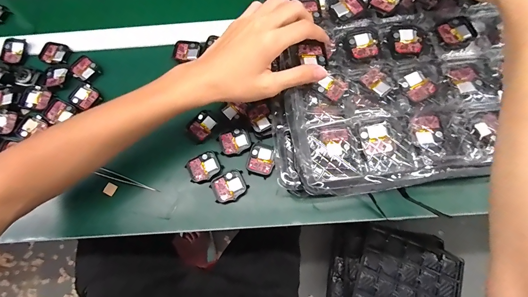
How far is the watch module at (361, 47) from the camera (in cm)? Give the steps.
Opposite edges: (348, 45), (378, 45)
Actual size ≈ 3.7 cm
Apparent size = 378 - 348 = 30 px
Focal length ≈ 280 px
Depth = focal length · actual size / apparent size = 280 · 3.7 / 30 = 34.5 cm
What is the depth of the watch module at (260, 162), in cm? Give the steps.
Opposite edges: (266, 144), (257, 174)
Actual size ≈ 4.4 cm
Apparent size = √((266 - 257)² + (174 - 144)²) = 31 px
Depth = focal length · actual size / apparent size = 280 · 4.4 / 31 = 39.7 cm
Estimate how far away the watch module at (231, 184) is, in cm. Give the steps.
Opposite edges: (214, 194), (244, 181)
Actual size ≈ 4.6 cm
Apparent size = √((244 - 214)² + (194 - 181)²) = 33 px
Depth = focal length · actual size / apparent size = 280 · 4.6 / 33 = 39.0 cm
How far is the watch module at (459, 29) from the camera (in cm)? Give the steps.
Opposite edges: (441, 39), (472, 24)
Actual size ≈ 4.3 cm
Apparent size = √((472 - 441)² + (39 - 24)²) = 34 px
Depth = focal length · actual size / apparent size = 280 · 4.3 / 34 = 35.4 cm
